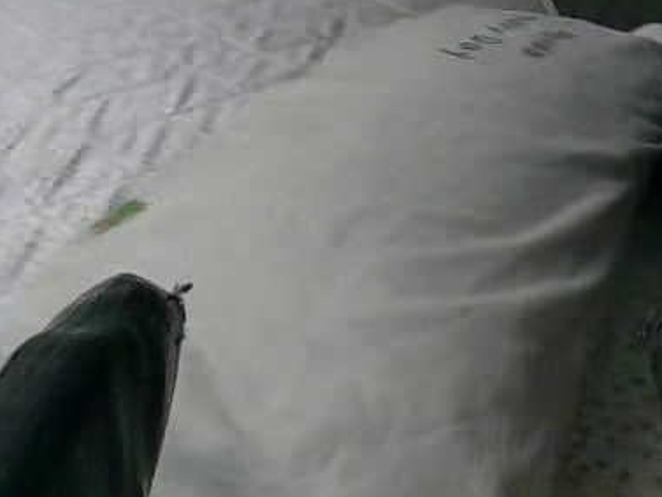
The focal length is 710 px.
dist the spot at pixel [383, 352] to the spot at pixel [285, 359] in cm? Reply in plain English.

About 4.6 centimeters.

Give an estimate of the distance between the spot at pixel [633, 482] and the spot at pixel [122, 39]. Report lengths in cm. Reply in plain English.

About 86.1 centimeters.

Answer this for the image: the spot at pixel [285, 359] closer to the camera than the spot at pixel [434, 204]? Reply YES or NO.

YES

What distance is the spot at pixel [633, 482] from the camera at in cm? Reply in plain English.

Looks like 42.4 centimeters.

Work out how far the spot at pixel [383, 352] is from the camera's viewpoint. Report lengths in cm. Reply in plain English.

32.4 centimeters from the camera.

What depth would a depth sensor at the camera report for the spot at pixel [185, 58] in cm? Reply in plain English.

Roughly 95.6 centimeters from the viewpoint.

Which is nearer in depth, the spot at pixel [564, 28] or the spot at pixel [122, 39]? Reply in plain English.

The nearer one is the spot at pixel [564, 28].

